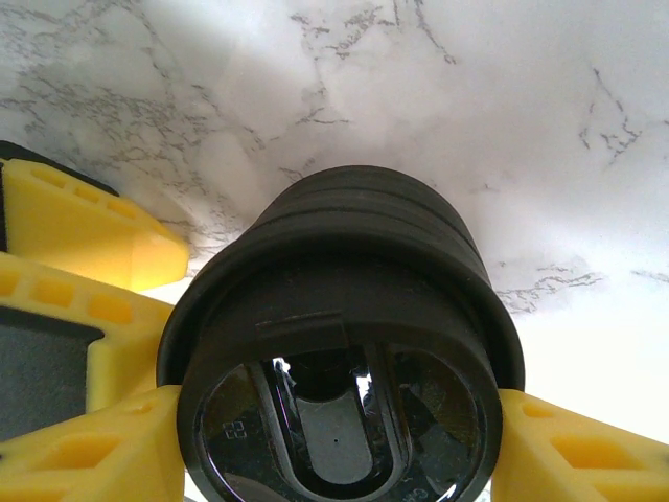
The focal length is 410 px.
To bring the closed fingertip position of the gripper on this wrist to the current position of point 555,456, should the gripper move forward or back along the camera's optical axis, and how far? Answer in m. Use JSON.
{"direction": "back", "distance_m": 0.029}

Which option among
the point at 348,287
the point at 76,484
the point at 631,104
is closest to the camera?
the point at 76,484

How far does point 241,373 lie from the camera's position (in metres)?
0.078

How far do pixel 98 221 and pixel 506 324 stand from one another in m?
0.131

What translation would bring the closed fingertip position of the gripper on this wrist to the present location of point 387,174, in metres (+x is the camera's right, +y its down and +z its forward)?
(0.017, -0.062, 0.043)

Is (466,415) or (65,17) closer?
(466,415)

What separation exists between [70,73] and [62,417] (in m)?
0.120

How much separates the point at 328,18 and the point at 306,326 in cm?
10.2

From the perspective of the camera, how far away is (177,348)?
0.094 metres

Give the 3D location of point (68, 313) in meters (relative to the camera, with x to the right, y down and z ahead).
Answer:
(-0.059, 0.013, 0.090)

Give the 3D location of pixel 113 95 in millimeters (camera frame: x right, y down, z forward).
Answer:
(-79, -57, 145)

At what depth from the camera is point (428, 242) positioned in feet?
0.281

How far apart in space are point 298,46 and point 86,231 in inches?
3.70

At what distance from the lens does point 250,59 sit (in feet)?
0.442

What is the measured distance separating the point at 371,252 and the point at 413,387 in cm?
2.8

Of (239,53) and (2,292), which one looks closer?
(2,292)

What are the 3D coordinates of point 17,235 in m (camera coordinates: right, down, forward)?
(-0.102, -0.006, 0.131)

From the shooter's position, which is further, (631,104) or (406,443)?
(631,104)

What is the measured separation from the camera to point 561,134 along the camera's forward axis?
0.431 feet

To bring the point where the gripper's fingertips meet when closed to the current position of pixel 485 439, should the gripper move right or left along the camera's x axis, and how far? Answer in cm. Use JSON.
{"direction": "right", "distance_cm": 3.0}

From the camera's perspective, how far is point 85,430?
7.2 centimetres

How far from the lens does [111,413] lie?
78 millimetres

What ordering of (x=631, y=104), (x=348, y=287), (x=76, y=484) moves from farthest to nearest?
(x=631, y=104) → (x=348, y=287) → (x=76, y=484)

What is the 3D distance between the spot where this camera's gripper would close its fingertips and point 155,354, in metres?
0.047

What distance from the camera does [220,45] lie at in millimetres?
134

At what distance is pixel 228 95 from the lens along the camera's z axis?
0.140 m

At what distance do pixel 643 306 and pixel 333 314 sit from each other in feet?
0.457
